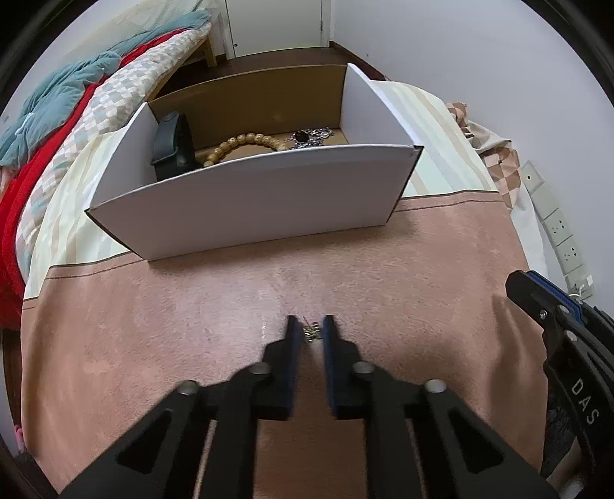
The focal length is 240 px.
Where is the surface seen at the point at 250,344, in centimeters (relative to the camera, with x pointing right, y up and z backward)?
(-3.3, -4.7, -12.4)

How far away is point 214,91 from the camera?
5.61 inches

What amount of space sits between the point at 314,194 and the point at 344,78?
126 mm

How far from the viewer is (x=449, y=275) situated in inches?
5.52

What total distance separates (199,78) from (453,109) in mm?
1748

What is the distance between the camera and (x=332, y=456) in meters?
0.10

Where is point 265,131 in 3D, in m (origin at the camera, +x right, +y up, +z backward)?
(-0.040, 0.118, -0.191)

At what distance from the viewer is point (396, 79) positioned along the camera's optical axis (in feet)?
3.10

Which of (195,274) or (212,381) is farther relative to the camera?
(195,274)

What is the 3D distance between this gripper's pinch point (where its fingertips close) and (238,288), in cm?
4.7

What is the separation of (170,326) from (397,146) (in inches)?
6.38

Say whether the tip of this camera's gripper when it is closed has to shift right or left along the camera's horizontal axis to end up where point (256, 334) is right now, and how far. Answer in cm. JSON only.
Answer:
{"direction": "left", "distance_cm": 2.9}

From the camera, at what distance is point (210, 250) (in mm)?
148

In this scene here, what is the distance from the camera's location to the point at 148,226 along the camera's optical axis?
0.361 ft

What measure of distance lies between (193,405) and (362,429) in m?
0.09

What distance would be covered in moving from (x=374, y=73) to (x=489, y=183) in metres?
1.45

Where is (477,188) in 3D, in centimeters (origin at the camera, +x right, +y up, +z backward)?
(15.9, 6.8, -17.3)

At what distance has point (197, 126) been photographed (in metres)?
0.17

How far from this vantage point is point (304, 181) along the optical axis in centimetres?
10.6

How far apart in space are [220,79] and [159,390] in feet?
0.74

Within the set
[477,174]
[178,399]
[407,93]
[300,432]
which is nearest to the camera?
[178,399]

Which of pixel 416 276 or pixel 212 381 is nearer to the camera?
pixel 212 381

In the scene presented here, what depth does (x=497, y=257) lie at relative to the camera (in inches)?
5.74

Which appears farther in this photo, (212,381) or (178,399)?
(212,381)

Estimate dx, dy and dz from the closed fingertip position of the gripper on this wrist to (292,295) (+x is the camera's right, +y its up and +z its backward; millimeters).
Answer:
(-9, 14, -6)

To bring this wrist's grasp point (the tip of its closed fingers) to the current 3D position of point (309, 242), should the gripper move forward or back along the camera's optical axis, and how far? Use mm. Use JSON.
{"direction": "forward", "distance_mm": 20}

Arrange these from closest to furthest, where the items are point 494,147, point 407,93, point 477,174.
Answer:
point 477,174
point 407,93
point 494,147
